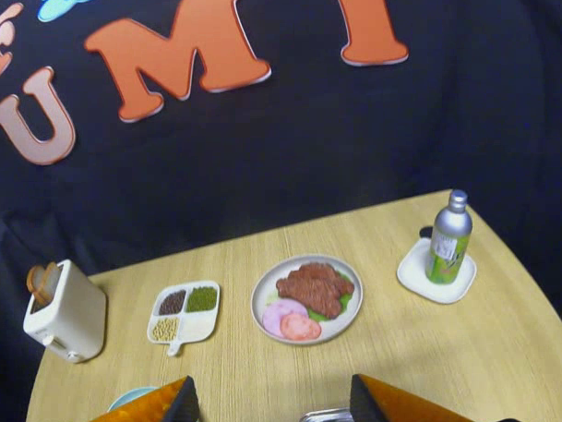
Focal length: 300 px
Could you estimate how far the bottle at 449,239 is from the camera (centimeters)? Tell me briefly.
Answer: I'd estimate 42.2 cm.
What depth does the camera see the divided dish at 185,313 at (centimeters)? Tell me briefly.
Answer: Looks like 55.7 cm.
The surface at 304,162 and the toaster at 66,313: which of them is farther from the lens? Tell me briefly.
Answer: The surface at 304,162, it's more distant.
